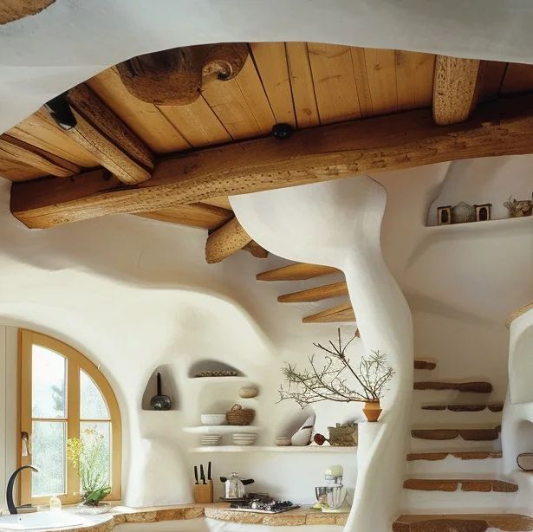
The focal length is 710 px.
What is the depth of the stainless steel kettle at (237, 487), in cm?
583.2
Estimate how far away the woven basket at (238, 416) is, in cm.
614.1
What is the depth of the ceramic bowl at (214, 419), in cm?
610.5
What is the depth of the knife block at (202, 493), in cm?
592.6
